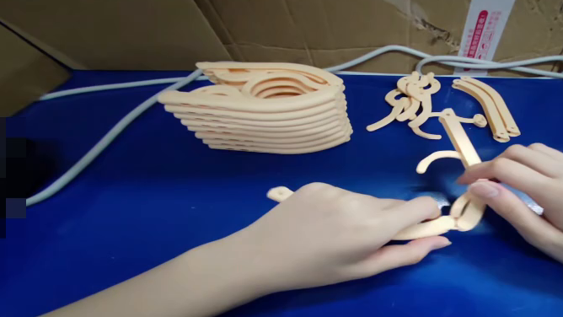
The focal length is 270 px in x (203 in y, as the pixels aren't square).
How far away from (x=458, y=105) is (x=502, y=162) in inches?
7.08

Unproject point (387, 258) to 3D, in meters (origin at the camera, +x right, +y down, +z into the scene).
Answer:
(0.057, 0.077, 0.144)

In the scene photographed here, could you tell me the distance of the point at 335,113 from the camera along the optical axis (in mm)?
229

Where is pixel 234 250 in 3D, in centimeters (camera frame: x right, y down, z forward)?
(-2.5, 6.7, 16.6)

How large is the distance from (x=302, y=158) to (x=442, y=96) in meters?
0.187

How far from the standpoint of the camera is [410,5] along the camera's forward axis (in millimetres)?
280

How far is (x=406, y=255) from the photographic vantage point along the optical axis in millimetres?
143

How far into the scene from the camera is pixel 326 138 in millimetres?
259

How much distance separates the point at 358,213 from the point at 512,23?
0.335m

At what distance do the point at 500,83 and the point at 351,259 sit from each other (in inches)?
14.96

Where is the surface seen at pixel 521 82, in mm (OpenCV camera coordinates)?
(314, -146, 300)

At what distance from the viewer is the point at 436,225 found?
0.489 feet

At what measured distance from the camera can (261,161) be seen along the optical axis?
289 mm

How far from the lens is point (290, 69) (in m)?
0.252

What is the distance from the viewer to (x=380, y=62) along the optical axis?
0.339m

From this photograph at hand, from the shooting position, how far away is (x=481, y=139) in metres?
0.228

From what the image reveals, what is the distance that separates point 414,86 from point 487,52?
112 mm
